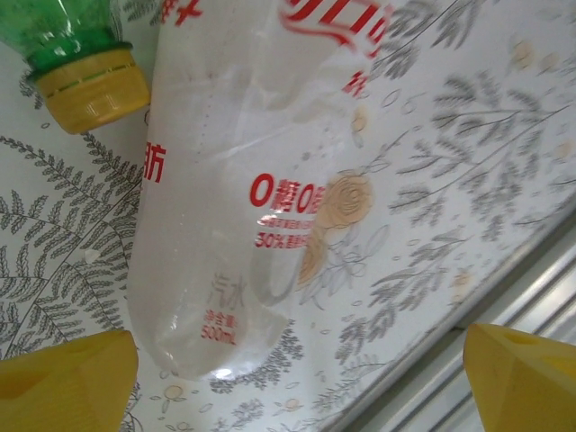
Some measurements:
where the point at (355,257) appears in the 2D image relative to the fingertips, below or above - Above
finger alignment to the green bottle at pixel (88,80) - Left 6 cm, up 6 cm
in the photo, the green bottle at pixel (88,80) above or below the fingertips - Above
